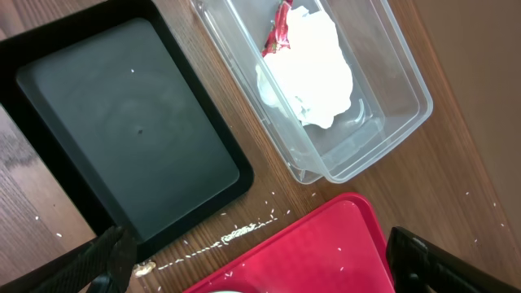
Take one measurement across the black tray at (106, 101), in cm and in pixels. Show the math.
Actual size ≈ 27.7 cm
Edges: (55, 21), (192, 226)
Size in the image = sqrt((192 - 55)^2 + (226 - 21)^2) = 247 px
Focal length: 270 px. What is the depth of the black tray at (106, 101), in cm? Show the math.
Distance = focal length * actual size / size in the image = 270 * 27.7 / 247 = 30.3 cm
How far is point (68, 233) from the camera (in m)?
0.31
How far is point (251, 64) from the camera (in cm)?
34.2
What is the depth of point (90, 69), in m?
0.32
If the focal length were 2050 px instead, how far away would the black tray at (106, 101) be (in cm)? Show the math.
Distance = focal length * actual size / size in the image = 2050 * 27.7 / 247 = 229.9 cm
